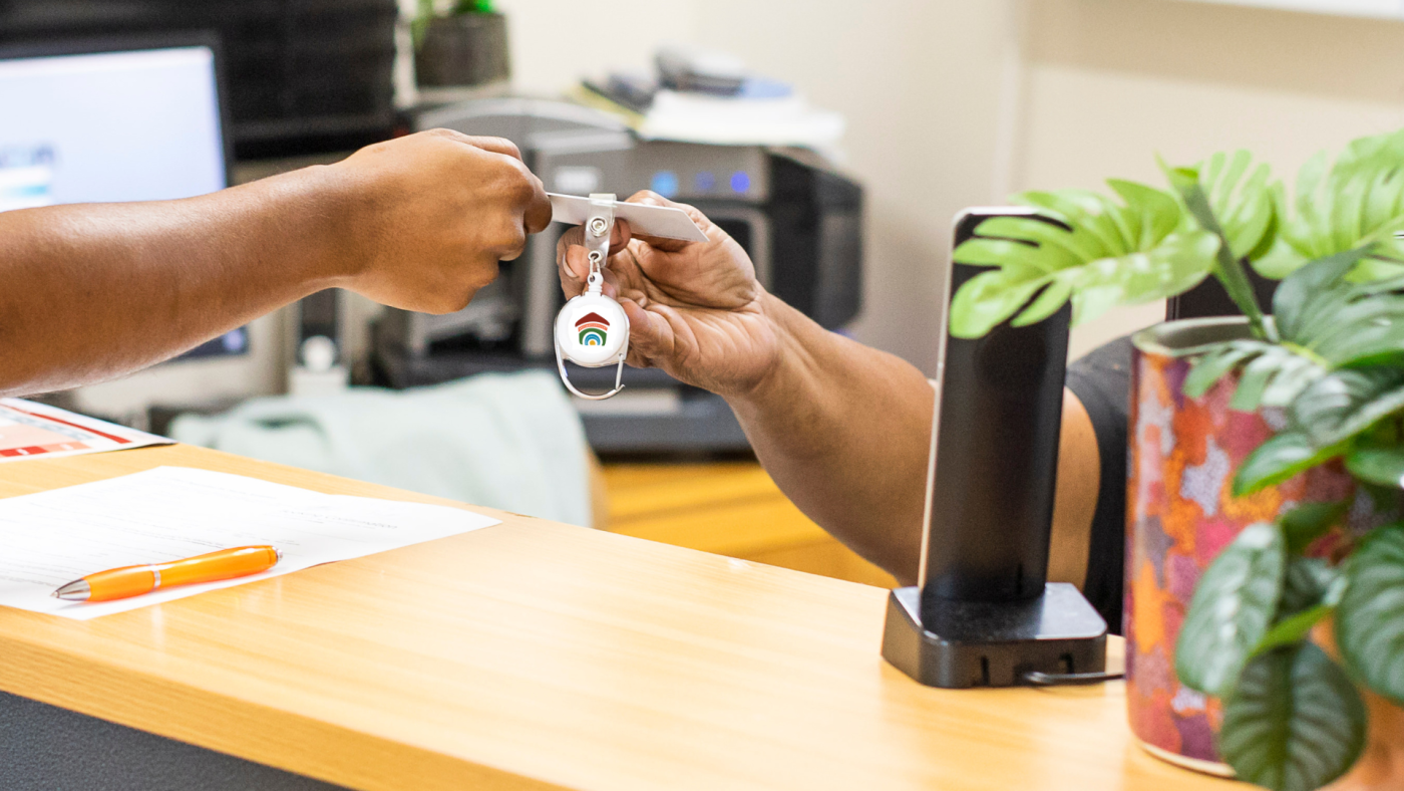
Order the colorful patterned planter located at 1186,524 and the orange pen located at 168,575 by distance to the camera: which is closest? the colorful patterned planter
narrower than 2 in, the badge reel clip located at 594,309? yes
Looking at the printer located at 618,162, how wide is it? roughly 14.4 in
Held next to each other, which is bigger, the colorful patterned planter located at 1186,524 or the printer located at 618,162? the printer
